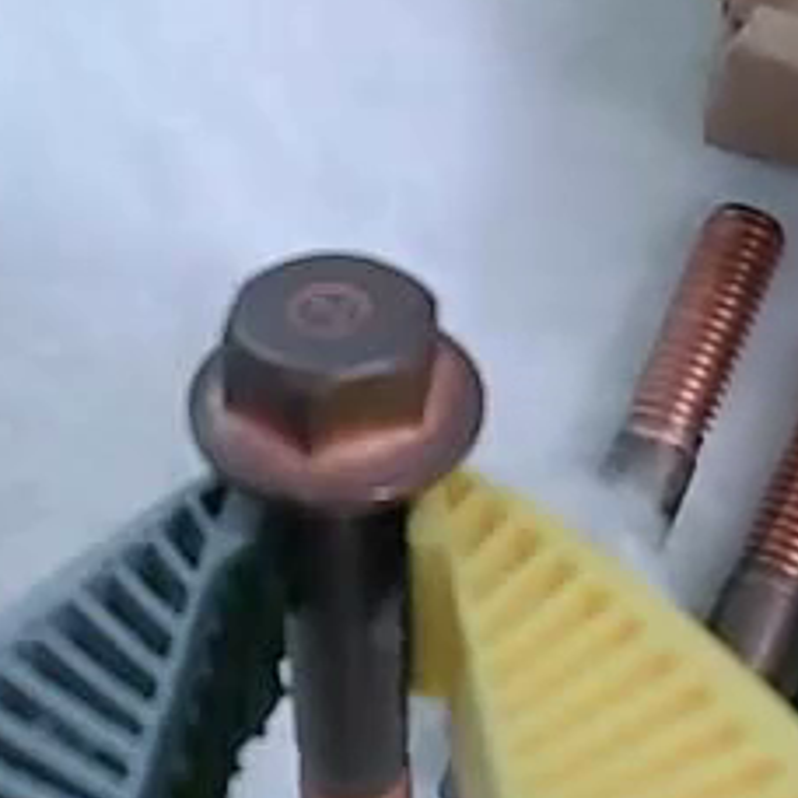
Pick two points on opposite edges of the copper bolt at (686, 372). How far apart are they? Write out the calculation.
True size ≈ 3.4 cm
Endpoints: (642, 483), (752, 210)
Size in the image = √((752 - 642)² + (483 - 210)²) = 294 px
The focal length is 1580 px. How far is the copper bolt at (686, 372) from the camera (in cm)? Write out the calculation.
Depth = focal length × true size / size in the image = 1580 × 3.4 / 294 = 18.3 cm
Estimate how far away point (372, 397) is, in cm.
11.0
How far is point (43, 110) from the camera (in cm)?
19.9
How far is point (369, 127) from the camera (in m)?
0.195
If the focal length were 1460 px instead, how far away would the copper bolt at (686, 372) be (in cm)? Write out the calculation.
Depth = focal length × true size / size in the image = 1460 × 3.4 / 294 = 16.9 cm
